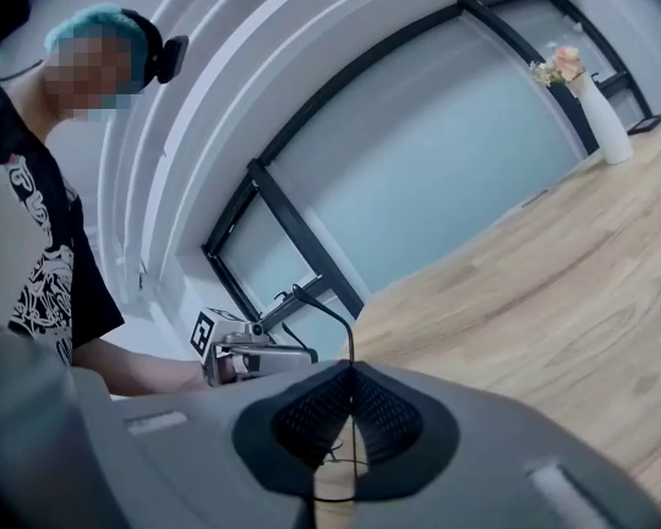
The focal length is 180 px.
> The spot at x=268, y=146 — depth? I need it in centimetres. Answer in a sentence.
The spot at x=268, y=146 sits about 105.5 centimeters away.
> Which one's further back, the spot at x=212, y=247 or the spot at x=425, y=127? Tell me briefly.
Looks like the spot at x=212, y=247.
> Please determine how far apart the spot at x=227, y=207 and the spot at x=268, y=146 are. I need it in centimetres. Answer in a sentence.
I get 57.4 centimeters.
